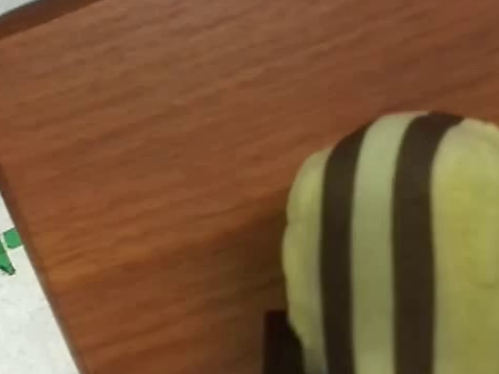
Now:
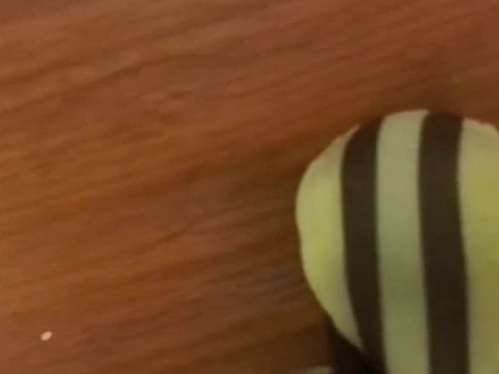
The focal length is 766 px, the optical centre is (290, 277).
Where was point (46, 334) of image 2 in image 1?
out of view
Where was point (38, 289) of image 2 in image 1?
out of view
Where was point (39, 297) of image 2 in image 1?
out of view
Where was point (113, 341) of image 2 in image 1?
out of view
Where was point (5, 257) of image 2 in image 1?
out of view
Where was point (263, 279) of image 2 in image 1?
out of view
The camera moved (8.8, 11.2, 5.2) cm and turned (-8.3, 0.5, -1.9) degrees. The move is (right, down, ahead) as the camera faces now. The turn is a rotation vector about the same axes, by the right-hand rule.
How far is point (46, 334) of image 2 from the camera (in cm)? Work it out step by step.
Match in image 1: out of view, so can't triangulate
Depth ≈ 20.1 cm
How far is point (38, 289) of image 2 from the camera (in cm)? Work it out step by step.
Match in image 1: out of view, so can't triangulate
Depth ≈ 19.6 cm
